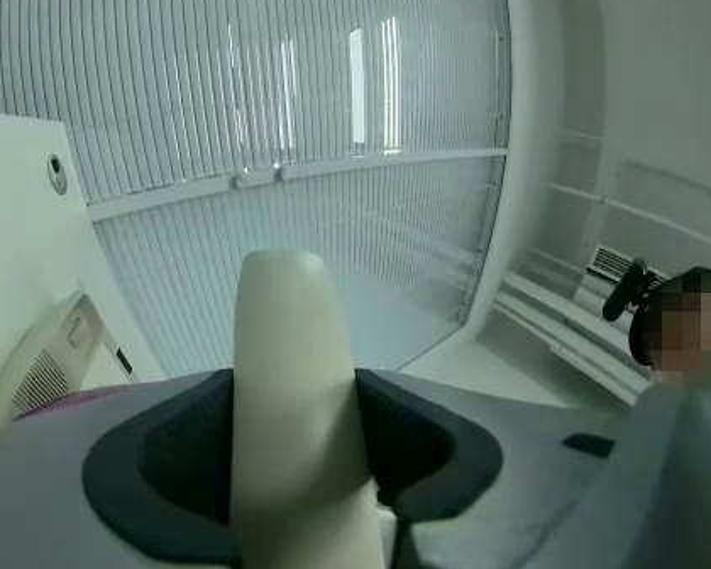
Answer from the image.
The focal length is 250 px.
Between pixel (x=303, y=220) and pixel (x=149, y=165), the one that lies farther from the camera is pixel (x=303, y=220).
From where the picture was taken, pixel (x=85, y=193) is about 0.299 metres away.
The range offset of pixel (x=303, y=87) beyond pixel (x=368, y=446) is 0.383 metres.
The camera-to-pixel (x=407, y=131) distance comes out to 0.724 metres.
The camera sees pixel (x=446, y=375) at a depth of 1.766 metres.
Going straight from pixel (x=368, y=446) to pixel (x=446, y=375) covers 1.872 metres.
